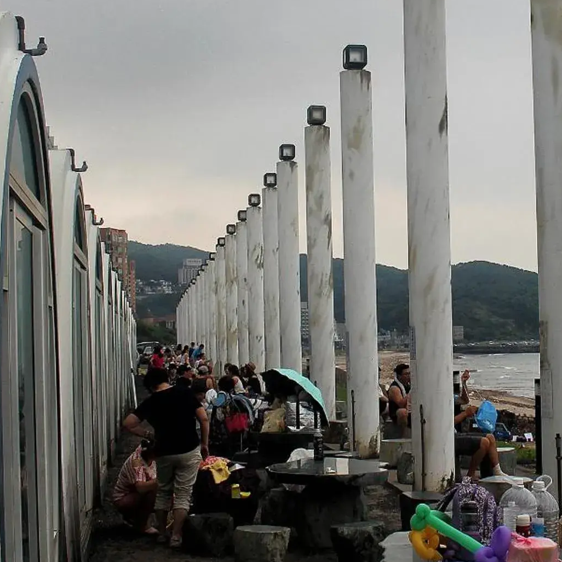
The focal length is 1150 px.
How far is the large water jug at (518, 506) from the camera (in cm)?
611.3
